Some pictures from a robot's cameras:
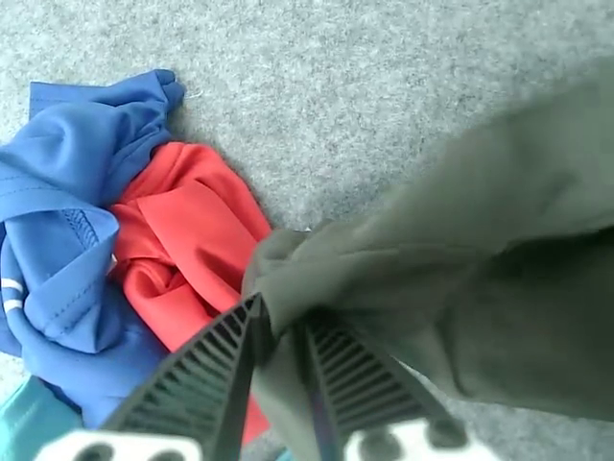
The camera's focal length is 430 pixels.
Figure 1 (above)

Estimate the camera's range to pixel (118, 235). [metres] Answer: Around 0.188m.
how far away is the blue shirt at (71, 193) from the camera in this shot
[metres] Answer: Around 0.183m.
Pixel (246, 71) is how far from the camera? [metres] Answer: Around 0.259m.
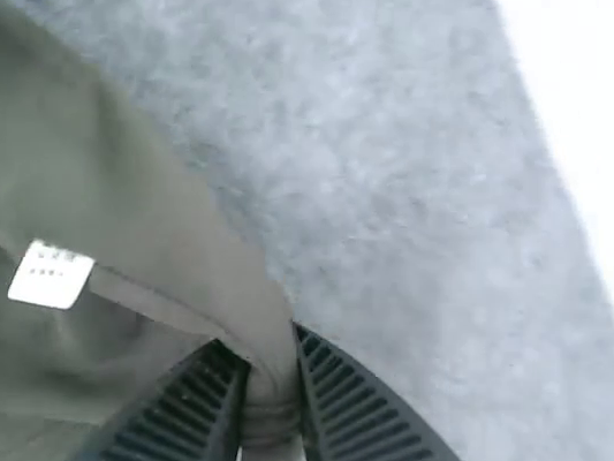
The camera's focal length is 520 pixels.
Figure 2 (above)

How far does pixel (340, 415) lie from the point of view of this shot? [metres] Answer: Around 0.098m.
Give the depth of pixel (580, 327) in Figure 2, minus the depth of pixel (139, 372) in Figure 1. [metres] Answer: 0.146m.
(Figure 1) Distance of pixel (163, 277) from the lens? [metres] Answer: Around 0.188m.
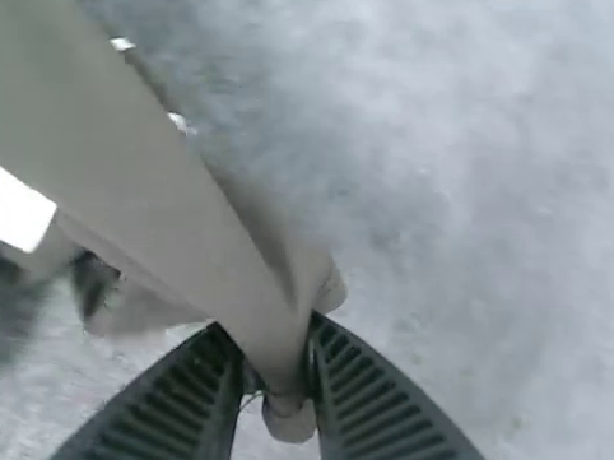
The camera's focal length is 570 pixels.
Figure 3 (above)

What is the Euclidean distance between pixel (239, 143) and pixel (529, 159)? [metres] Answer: Around 0.129m.
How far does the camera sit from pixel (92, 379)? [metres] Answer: Around 0.231m.
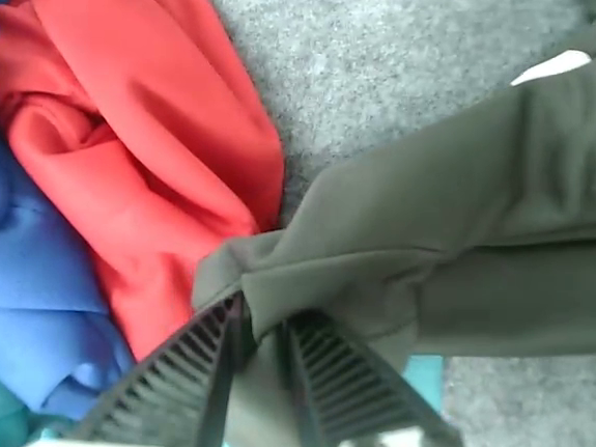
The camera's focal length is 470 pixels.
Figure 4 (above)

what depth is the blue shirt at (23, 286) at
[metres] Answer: Around 0.118m.
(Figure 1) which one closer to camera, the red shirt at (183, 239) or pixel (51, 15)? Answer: The red shirt at (183, 239).
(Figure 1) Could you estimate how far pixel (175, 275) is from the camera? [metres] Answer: Around 0.194m.
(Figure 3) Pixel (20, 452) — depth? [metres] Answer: Around 0.230m.
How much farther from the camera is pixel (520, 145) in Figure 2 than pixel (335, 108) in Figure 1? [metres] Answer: 0.044m.
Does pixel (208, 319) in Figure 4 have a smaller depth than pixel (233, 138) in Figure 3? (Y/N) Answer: Y.
